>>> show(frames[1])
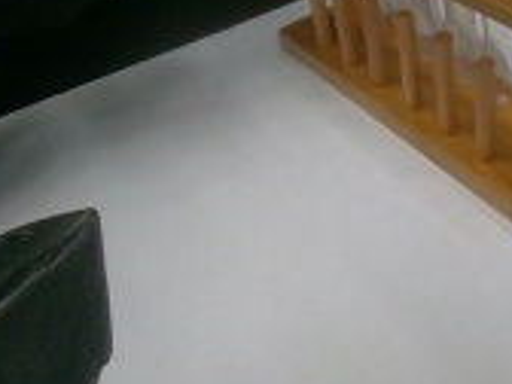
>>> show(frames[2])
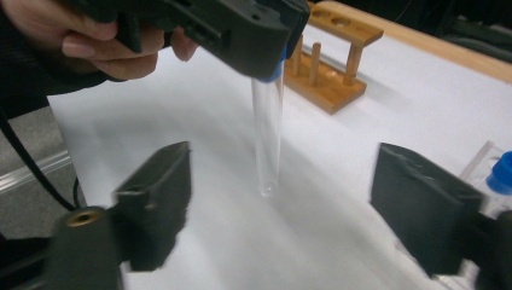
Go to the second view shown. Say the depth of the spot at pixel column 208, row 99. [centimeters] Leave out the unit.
35.2
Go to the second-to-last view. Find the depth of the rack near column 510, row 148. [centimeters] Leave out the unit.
32.1
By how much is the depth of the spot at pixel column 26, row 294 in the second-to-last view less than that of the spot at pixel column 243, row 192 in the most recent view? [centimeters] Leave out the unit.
18.3
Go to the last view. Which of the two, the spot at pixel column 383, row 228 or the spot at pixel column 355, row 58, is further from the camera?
spot at pixel column 355, row 58
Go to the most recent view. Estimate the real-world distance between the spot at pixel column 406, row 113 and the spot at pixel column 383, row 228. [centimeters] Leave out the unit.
16.2
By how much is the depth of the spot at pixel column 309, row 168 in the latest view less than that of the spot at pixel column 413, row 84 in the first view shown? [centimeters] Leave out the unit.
8.0
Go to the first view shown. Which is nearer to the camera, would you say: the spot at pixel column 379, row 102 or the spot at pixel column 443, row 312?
spot at pixel column 443, row 312
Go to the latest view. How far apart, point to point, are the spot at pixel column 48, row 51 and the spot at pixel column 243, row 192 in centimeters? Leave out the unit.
18.2
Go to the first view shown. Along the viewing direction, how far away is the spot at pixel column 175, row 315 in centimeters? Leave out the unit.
31.1
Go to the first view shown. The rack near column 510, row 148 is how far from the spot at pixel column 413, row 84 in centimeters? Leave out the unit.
6.4
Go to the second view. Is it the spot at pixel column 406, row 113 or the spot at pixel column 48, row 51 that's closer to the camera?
spot at pixel column 48, row 51
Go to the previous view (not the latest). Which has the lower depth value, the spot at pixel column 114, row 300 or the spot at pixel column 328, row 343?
spot at pixel column 328, row 343
